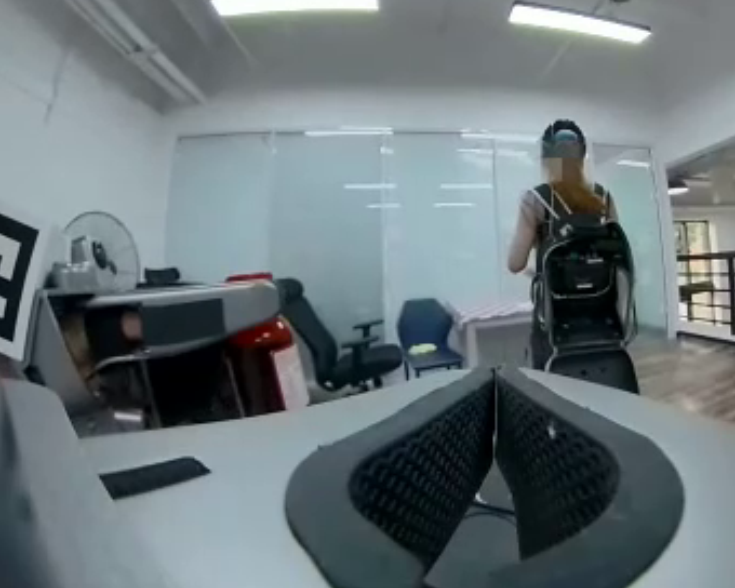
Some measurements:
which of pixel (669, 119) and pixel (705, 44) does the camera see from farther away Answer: pixel (669, 119)
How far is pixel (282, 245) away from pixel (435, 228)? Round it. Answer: 1.4m
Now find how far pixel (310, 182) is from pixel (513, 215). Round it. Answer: 2.0m
